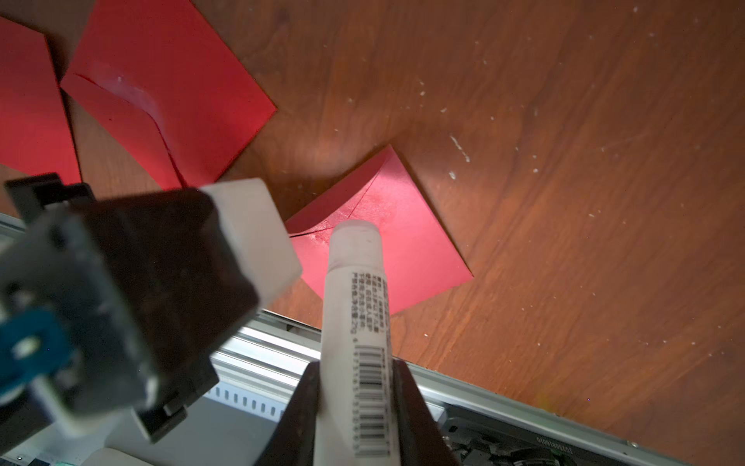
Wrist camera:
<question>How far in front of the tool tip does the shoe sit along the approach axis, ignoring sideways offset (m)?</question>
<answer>not in this picture</answer>
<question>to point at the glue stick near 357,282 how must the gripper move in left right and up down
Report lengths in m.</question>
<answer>left by 0.001m and up by 0.030m</answer>
